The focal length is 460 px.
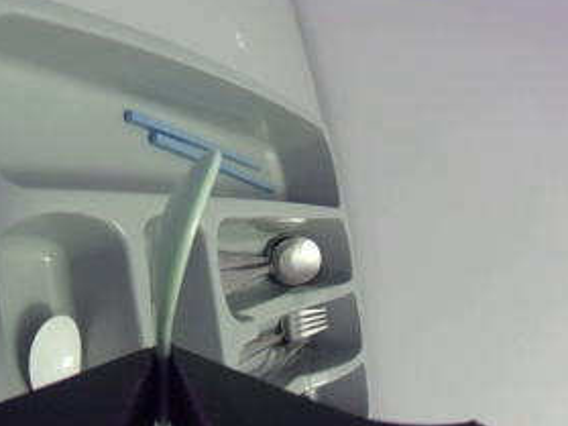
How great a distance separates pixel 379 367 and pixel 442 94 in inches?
15.66

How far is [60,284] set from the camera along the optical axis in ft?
0.566

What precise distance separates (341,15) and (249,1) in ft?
0.794

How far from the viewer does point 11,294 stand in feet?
0.497

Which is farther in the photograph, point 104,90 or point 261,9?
point 261,9

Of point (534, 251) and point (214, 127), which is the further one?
point (534, 251)

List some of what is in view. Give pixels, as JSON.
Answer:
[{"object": "pale utensil", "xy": [188, 241]}]

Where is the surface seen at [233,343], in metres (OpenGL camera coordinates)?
(-0.023, -0.063, -0.218)

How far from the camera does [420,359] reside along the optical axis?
0.616 metres

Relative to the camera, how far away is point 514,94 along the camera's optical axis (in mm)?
595

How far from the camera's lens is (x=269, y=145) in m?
0.428

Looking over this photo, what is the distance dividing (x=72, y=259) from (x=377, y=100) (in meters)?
0.583

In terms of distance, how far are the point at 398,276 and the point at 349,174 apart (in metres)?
0.163

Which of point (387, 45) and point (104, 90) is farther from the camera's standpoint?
point (387, 45)

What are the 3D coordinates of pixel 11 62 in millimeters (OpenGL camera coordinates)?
(-114, 68, -167)

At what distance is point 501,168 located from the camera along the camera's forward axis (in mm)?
599

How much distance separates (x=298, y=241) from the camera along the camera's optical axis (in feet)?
1.279

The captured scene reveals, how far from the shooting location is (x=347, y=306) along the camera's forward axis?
1.368ft
